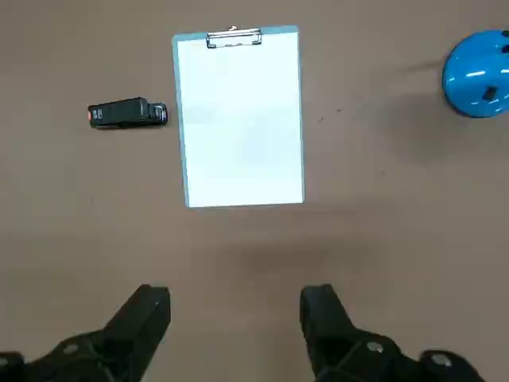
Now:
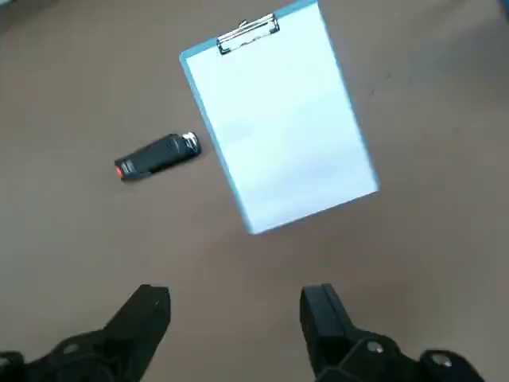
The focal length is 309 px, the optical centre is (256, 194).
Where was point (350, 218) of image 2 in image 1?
[274, 218]
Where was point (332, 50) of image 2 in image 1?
[299, 74]
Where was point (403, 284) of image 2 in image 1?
[303, 288]
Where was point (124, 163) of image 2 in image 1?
[95, 111]
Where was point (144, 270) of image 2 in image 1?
[87, 210]
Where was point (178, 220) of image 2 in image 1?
[130, 175]
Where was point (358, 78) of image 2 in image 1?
[313, 103]
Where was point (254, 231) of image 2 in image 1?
[190, 206]
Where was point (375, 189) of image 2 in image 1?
[302, 200]
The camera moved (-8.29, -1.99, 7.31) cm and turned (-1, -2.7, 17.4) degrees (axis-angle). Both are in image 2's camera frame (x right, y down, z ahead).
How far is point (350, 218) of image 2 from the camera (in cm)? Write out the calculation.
Same point in image 1: (274, 218)
Lens distortion: small
Without the rotation = (274, 218) rotated by (1, 2.7, -17.4) degrees = (294, 204)
Parallax in x = 294 - 350 = -56 px
Pixels from centre = 294 - 256 = 38 px
Depth = (focal length * move right - pixels from centre * move ahead) / parallax = (309 * (-8.29) - 38 * 7.31) / (-56) = (-2561.61 - 277.78) / (-56) = -2839.39 / (-56) = 50.7 cm
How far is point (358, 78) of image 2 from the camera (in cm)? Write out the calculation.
Same point in image 1: (313, 103)
Lens distortion: small
Without the rotation = (313, 103) rotated by (1, 2.7, -17.4) degrees = (297, 81)
Parallax in x = 297 - 358 = -61 px
Pixels from centre = 297 - 256 = 41 px
Depth = (focal length * move right - pixels from centre * move ahead) / parallax = (309 * (-8.29) - 41 * 7.31) / (-61) = (-2561.61 - 299.71) / (-61) = -2861.32 / (-61) = 46.9 cm
